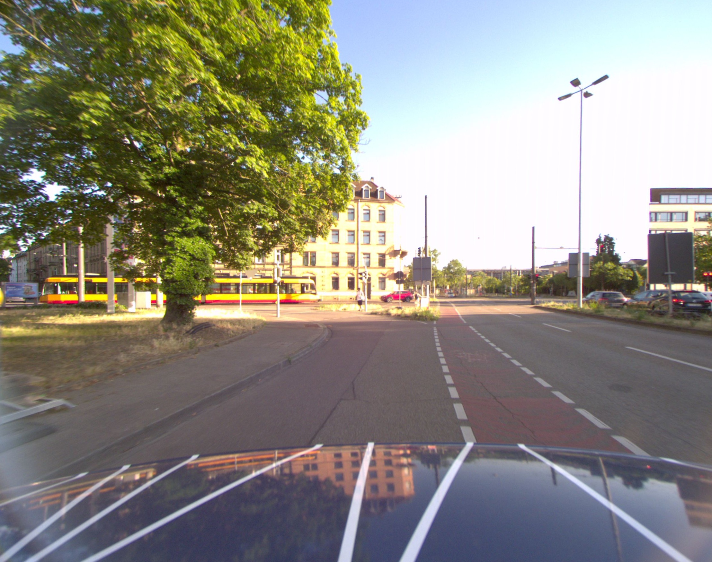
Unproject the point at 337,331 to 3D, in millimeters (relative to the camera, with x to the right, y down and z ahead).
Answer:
(-784, 2261, 12919)

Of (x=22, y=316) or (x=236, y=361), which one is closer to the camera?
(x=236, y=361)

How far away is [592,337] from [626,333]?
70.5 inches

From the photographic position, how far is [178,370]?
6.07 m

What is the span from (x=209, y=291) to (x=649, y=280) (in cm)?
1642

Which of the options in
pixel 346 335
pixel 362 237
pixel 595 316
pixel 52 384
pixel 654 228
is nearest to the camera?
pixel 52 384

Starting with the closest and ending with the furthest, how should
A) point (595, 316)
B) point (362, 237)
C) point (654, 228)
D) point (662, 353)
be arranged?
point (662, 353) < point (595, 316) < point (362, 237) < point (654, 228)

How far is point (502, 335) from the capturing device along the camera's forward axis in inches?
407

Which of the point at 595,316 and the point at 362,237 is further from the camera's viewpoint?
the point at 362,237

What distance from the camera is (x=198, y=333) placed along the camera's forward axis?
8.83m

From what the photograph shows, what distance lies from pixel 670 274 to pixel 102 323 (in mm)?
22702

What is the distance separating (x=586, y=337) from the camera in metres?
9.41

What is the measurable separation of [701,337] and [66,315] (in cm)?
2688

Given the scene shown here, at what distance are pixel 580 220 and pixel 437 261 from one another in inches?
1561

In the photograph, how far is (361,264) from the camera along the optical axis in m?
44.2

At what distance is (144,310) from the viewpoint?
1999 centimetres

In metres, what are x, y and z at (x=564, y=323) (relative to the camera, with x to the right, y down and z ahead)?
(9.92, 2.02, 13.23)

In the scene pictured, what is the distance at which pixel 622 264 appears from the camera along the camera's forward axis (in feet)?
211

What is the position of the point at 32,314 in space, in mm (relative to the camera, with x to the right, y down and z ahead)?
(-16792, 1782, 16170)

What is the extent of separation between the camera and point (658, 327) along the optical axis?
10133 millimetres

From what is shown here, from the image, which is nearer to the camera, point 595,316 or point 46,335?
point 46,335

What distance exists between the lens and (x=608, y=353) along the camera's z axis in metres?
7.09

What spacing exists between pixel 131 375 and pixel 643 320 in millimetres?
16588
